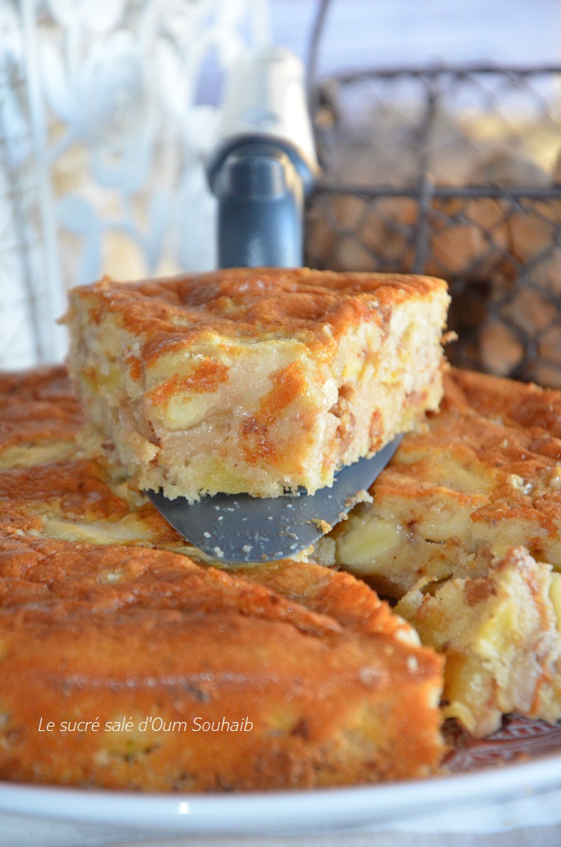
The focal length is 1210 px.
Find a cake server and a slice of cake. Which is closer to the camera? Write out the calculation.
Cake server: pixel (265, 239), depth ≈ 35.9 cm
Slice of cake: pixel (253, 373), depth ≈ 25.2 cm
Depths: 25.2 < 35.9
Closer: slice of cake
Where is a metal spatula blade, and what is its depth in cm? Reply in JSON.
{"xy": [268, 514], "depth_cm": 25.0}
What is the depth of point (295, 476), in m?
0.255
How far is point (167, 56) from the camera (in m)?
0.456
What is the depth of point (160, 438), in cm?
25.7
